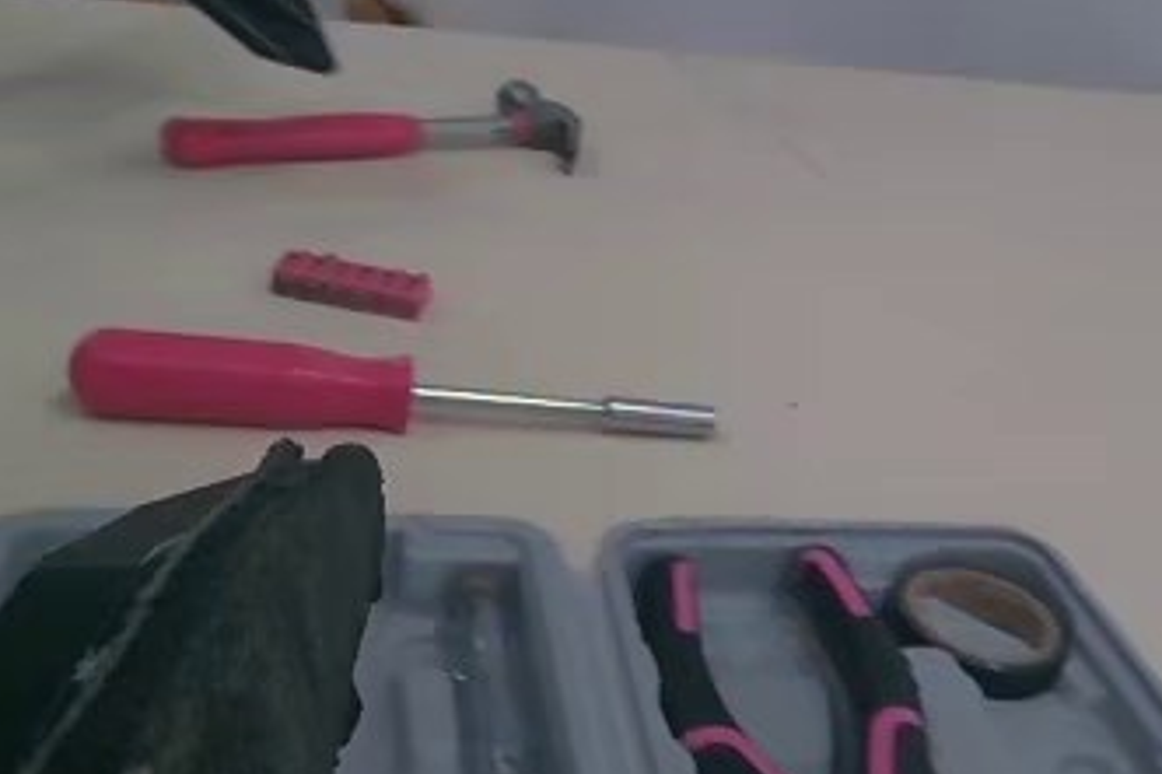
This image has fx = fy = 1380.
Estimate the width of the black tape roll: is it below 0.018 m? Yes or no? no
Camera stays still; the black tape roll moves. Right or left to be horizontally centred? left
